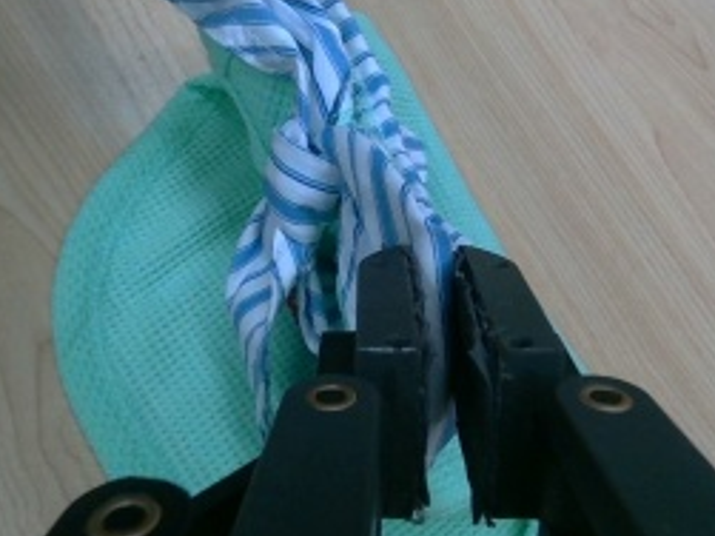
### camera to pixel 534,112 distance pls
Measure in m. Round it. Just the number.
0.24

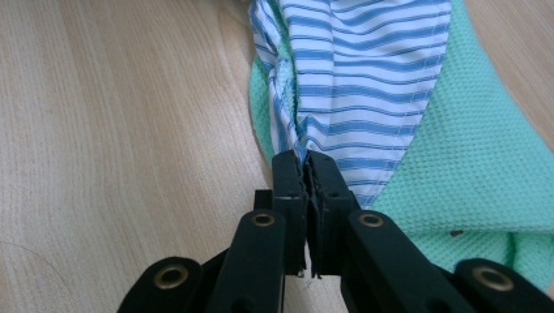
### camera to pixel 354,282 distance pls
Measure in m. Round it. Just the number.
0.07

